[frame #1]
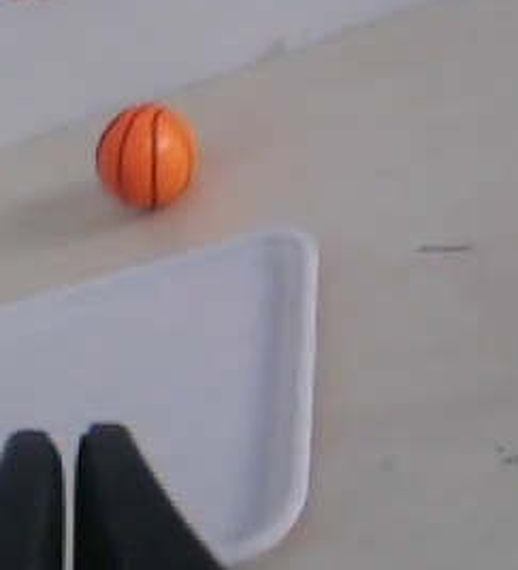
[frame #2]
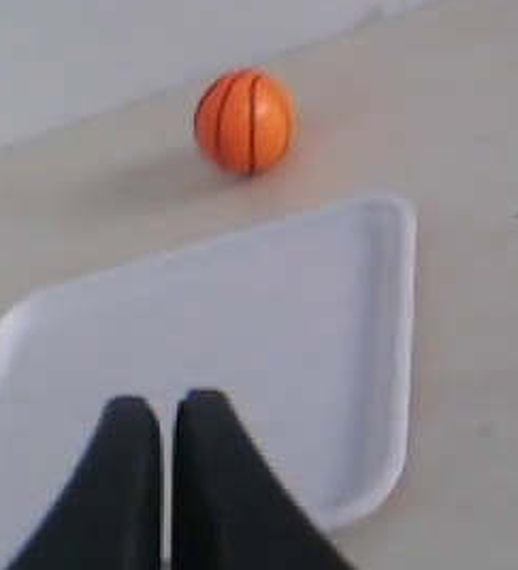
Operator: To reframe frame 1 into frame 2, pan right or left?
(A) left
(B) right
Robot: A
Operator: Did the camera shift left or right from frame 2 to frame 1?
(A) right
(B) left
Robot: A
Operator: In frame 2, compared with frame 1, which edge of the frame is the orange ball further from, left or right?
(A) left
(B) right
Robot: A
